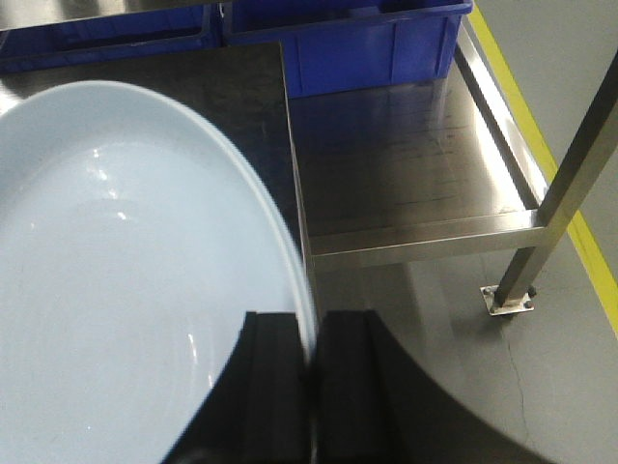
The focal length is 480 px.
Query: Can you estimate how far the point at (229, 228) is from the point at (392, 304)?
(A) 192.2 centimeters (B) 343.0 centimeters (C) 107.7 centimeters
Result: (C)
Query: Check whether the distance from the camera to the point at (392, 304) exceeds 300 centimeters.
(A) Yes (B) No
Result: (B)
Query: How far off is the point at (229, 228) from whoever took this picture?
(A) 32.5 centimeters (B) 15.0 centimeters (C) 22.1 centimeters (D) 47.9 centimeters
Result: (B)
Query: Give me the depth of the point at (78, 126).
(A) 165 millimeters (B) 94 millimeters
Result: (A)
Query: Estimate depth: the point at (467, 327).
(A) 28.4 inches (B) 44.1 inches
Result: (B)
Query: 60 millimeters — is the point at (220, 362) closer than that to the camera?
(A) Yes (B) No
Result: (B)
